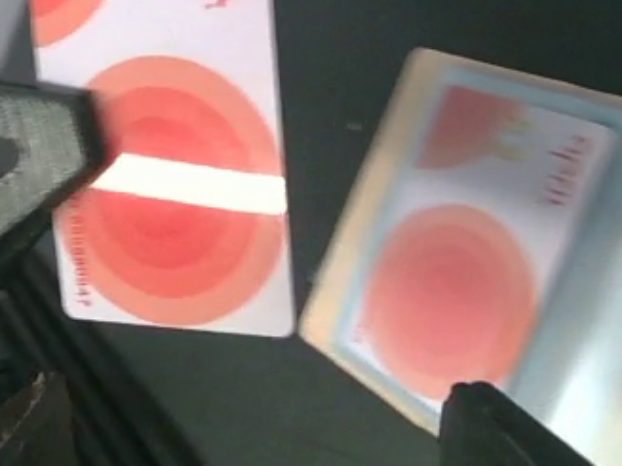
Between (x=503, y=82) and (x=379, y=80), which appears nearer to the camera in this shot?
(x=503, y=82)

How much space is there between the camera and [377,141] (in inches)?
10.01

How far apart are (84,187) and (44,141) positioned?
0.01 metres

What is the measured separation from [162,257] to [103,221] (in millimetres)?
15

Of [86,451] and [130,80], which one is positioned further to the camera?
[86,451]

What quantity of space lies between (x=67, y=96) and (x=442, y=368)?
127 mm

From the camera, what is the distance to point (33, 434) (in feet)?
0.28

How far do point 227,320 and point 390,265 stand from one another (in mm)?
99

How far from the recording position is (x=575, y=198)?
0.633 feet

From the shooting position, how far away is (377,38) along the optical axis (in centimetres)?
26.6

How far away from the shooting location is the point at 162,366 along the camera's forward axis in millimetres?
321

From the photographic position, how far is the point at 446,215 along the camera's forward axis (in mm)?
221

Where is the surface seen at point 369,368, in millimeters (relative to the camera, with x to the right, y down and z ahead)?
(18, 41, 236)

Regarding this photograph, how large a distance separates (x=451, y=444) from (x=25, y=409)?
54mm

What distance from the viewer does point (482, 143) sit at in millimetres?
217

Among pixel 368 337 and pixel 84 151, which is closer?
pixel 84 151

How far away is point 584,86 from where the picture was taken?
0.21 metres

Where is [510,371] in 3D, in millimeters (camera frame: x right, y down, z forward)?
(50, 35, 198)

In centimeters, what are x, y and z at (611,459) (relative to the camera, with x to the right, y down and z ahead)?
(6.7, 5.0, 17.9)

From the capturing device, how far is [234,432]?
28.0 cm

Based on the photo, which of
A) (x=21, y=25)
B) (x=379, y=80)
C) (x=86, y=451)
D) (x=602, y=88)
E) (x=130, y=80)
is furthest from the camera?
(x=21, y=25)

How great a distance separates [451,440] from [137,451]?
0.821 feet

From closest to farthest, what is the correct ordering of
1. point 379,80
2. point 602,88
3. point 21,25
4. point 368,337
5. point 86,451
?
point 602,88 < point 368,337 < point 379,80 < point 86,451 < point 21,25
